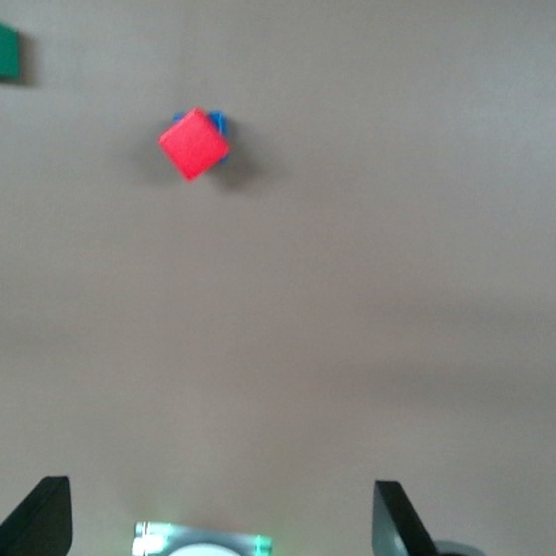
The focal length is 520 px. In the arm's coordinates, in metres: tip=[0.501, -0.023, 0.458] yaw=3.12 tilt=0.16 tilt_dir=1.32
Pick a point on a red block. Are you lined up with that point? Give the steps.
Red block: at (194, 144)
Where the gripper would land: (262, 251)
Gap right in the picture ≈ -0.059 m
Gap up in the picture ≈ 0.119 m
Picture right, in the arm's axes = (cos(yaw), sin(yaw)) = (cos(3.12), sin(3.12)) = (-1.000, 0.022)
Picture up, in the arm's axes = (-sin(yaw), cos(yaw)) = (-0.022, -1.000)
Move = gap right · picture right + gap up · picture up = -0.059 · (-1.000, 0.022) + 0.119 · (-0.022, -1.000) = (0.056, -0.120) m
New position = tip + move = (0.501, -0.023) + (0.056, -0.120) = (0.557, -0.143) m
Distance to move = √(0.056² + (-0.120)²) = 0.132 m
Lined up (within 0.02 m)? 0.132 ≥ 0.02, so no
